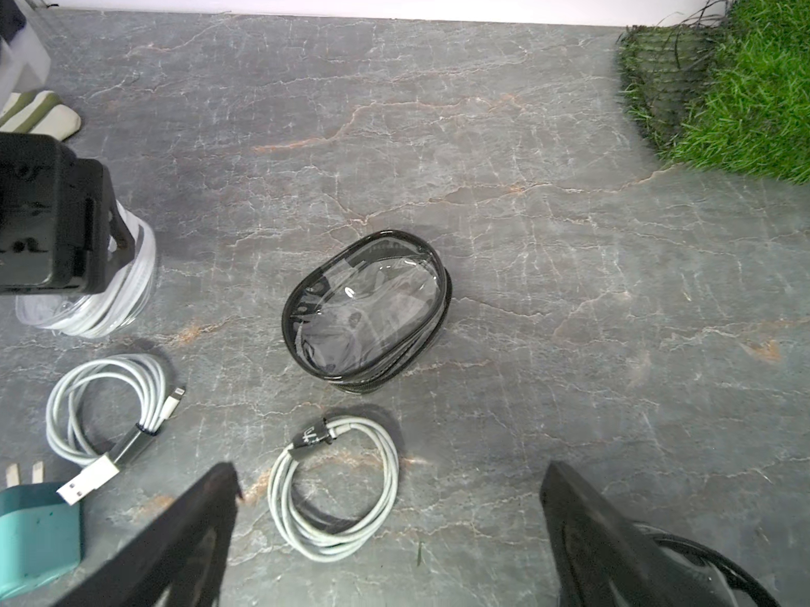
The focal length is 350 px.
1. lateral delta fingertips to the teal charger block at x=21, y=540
Left: 18.8 cm
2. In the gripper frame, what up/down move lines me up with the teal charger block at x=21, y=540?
Down: 9.9 cm
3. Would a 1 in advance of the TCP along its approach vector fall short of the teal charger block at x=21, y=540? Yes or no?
Yes
